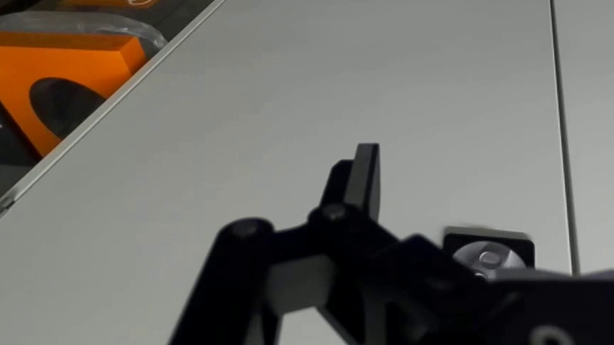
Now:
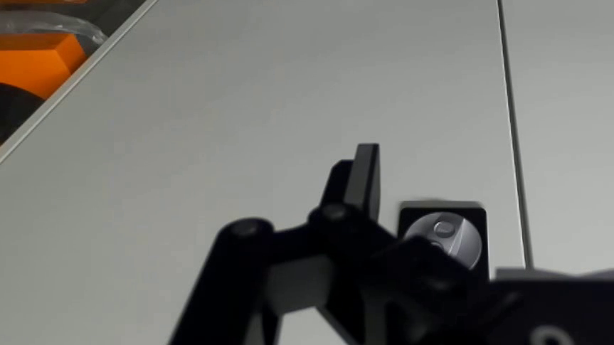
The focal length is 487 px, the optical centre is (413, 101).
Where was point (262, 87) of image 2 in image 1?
[311, 98]
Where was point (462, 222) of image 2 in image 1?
[509, 253]
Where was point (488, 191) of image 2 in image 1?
[536, 222]
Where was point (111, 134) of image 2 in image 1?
[164, 136]
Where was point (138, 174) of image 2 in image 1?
[187, 177]
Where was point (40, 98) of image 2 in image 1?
[100, 97]
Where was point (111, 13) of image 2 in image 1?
[172, 19]
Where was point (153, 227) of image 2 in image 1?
[198, 231]
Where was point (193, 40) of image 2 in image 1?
[247, 49]
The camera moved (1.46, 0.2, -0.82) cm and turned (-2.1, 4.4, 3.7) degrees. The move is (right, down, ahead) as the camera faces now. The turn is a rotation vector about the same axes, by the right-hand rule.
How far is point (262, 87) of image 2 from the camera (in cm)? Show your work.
Match in image 1: (311, 98)
Lens distortion: small
Corrected for the turn = (311, 98) rotated by (2.1, -4.4, -3.7) degrees = (271, 88)
Disparity in x = 271 - 262 = 9 px, too small to triangulate
Estimated depth ~ 67.2 cm
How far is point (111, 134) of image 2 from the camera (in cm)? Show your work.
Match in image 1: (164, 136)
Lens distortion: small
Corrected for the turn = (164, 136) rotated by (2.1, -4.4, -3.7) degrees = (118, 137)
Disparity in x = 118 - 111 = 7 px, too small to triangulate
Estimated depth ~ 62.6 cm
